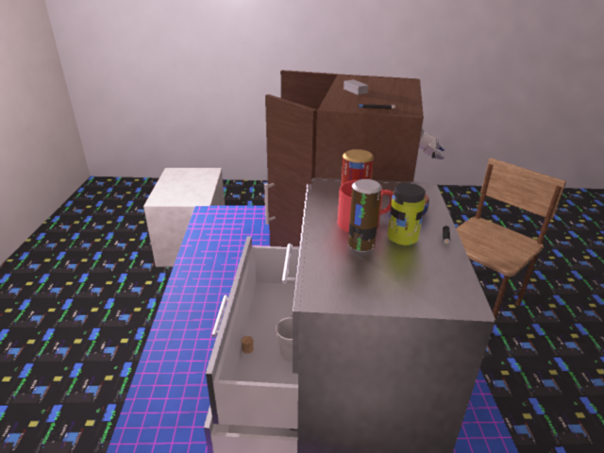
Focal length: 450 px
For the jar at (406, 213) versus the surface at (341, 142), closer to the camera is the jar at (406, 213).
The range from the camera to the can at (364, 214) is 0.821 meters.
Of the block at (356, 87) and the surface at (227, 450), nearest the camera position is the surface at (227, 450).
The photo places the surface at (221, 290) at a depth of 1.549 meters.
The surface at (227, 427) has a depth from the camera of 1.081 meters.
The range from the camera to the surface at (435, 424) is 0.851 meters.
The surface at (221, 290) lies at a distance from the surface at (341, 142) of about 0.692 meters.
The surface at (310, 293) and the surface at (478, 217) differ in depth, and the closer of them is the surface at (310, 293).
